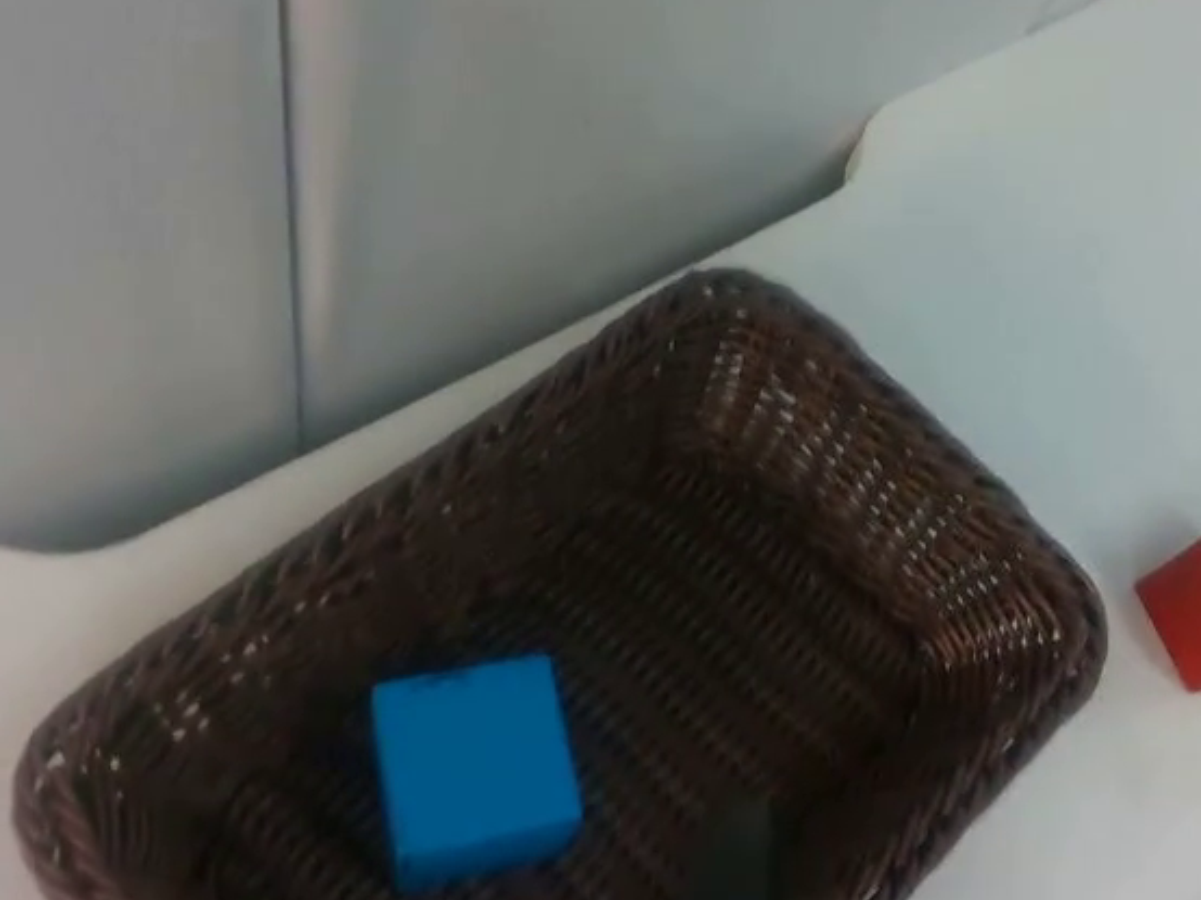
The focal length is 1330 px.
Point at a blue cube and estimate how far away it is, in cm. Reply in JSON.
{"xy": [480, 783], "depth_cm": 36.1}
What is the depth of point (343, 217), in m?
0.415
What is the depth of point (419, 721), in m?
0.365
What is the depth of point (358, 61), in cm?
36.2
